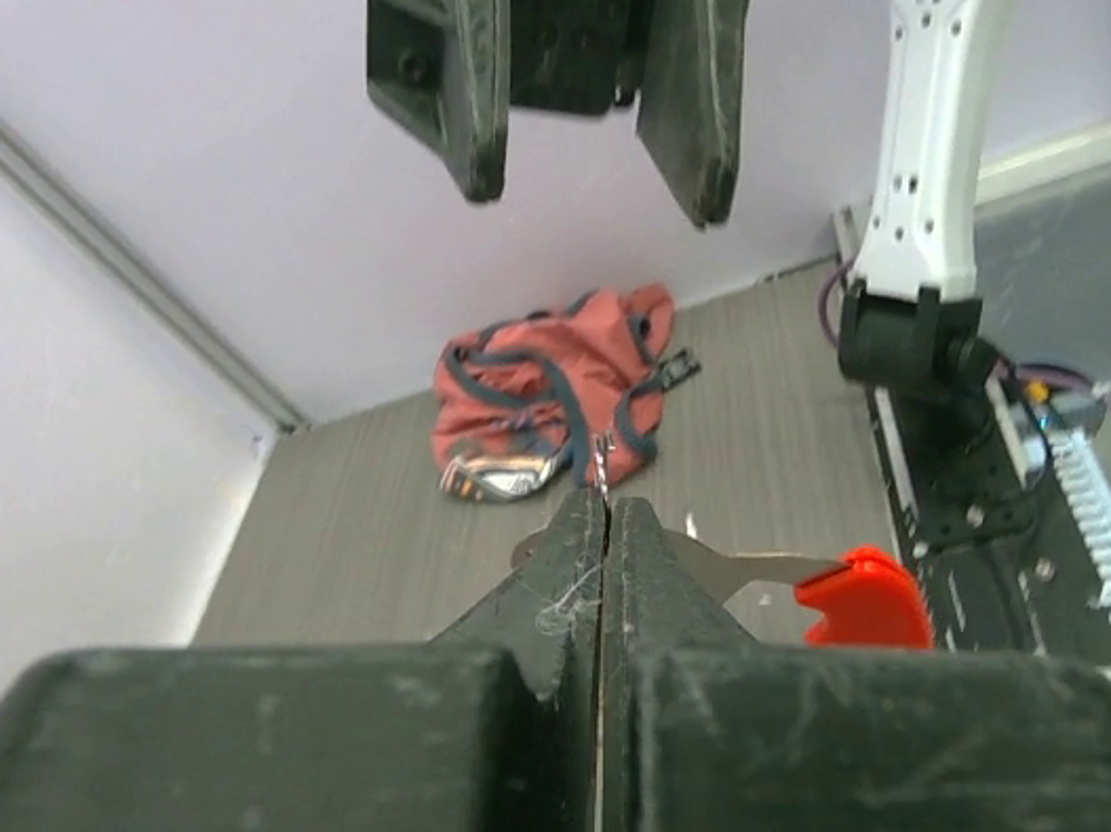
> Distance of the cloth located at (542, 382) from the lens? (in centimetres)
Approximately 78.9 centimetres.
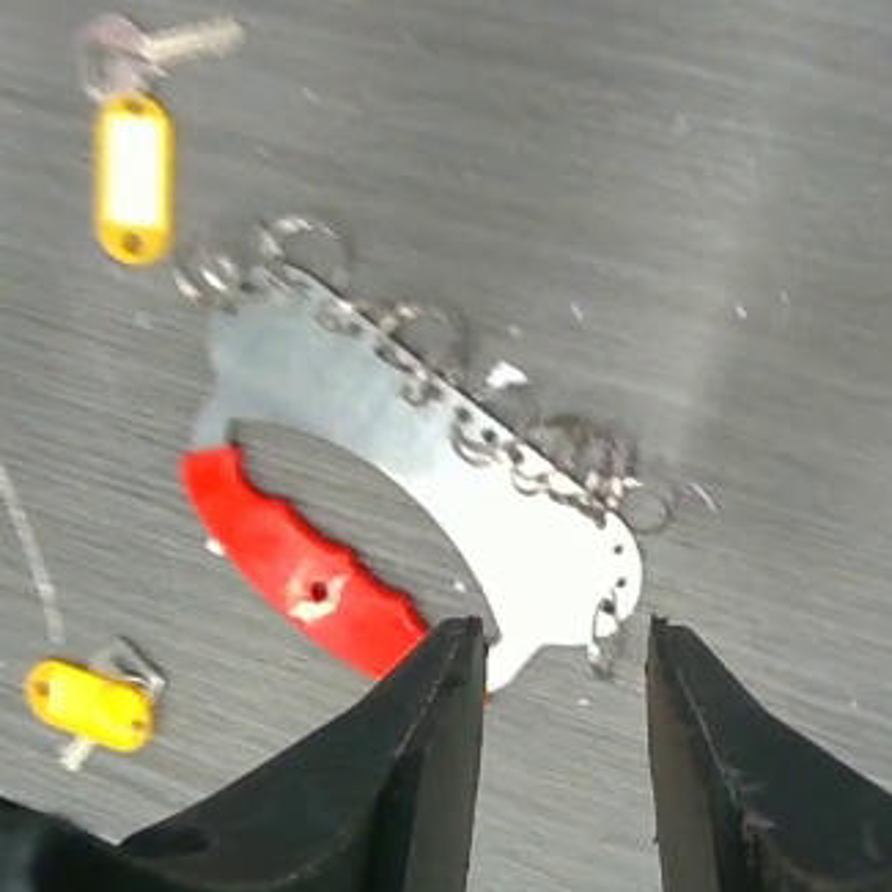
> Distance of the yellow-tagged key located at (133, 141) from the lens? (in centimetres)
Approximately 31.4 centimetres.
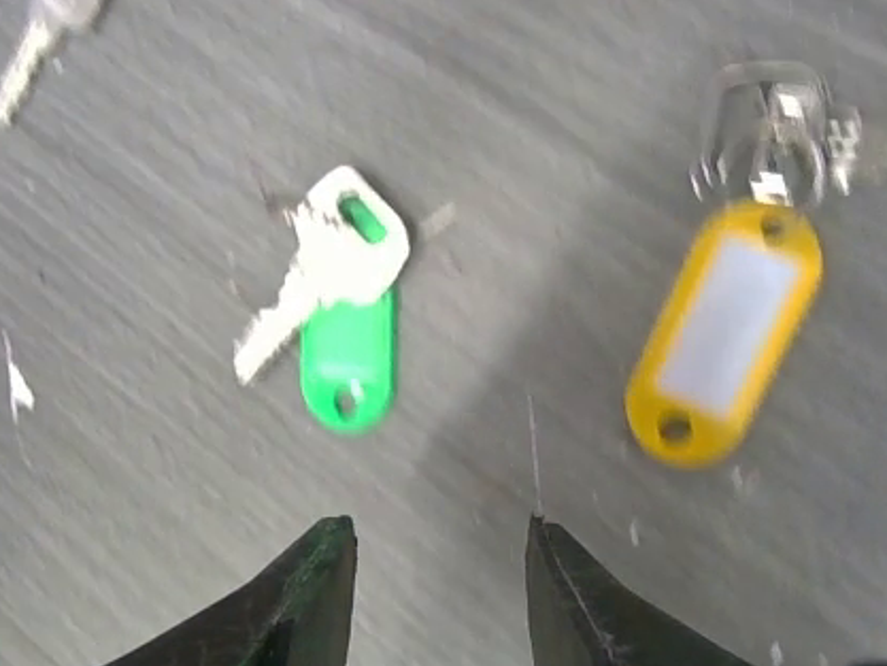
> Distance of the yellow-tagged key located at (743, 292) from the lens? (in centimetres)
Approximately 14.5 centimetres.
